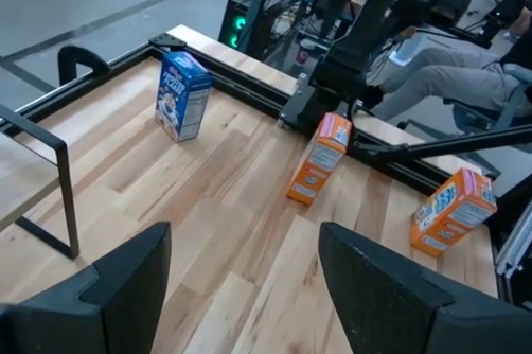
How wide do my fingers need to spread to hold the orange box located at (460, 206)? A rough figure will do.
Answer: 73 mm
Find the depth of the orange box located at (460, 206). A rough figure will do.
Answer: 464 mm
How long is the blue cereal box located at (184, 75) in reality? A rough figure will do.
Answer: 137 mm
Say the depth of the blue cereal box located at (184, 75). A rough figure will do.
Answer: 493 mm
